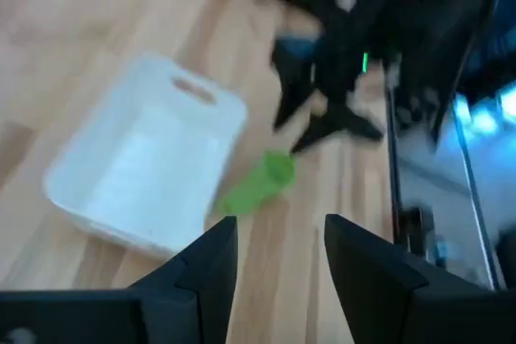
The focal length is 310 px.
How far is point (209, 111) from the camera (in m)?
0.415
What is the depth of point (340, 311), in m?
0.391
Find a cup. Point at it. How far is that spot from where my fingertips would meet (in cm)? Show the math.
Where the fingertips would meet: pixel (280, 229), depth ≈ 11.0 cm
Cup: pixel (257, 185), depth ≈ 39.9 cm
Forward = object depth − fingertip depth = 39.9 − 11.0 = 28.9 cm
Right of the fingertips ≈ -0.3 cm
Down from the fingertips ≈ -0.5 cm
Total distance = √(forward² + right² + down²) = √(28.9² + (-0.3)² + (-0.5)²) = 28.9 cm
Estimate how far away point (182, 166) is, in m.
0.386
